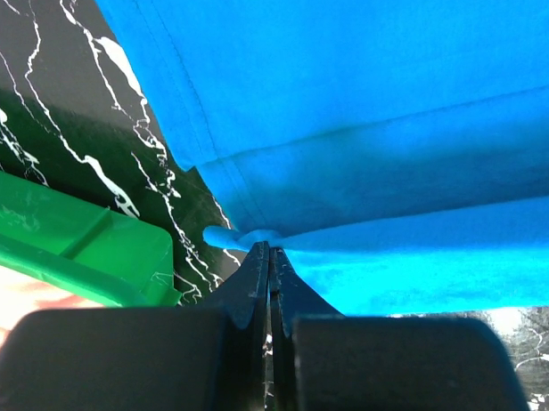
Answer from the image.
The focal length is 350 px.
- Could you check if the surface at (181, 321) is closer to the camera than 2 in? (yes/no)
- Yes
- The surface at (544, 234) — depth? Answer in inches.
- Approximately 5.0 in
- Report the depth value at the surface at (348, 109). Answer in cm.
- Approximately 13.0 cm
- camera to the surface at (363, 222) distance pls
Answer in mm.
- Approximately 149 mm
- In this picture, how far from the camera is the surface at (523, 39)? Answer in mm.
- Approximately 103 mm
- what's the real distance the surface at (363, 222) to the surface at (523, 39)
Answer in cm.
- Approximately 8.2 cm
